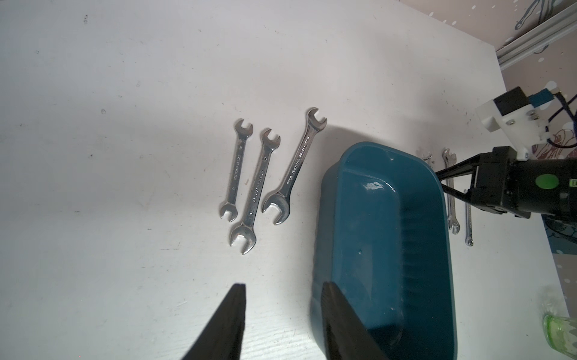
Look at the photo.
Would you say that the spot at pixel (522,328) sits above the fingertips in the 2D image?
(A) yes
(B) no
B
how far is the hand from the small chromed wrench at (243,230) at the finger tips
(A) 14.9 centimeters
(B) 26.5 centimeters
A
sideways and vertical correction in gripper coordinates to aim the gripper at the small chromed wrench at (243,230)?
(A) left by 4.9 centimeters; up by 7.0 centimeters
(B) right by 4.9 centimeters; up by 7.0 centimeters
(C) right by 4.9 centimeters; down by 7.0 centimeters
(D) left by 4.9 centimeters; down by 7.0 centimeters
D
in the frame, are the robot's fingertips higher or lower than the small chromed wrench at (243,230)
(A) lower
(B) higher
A
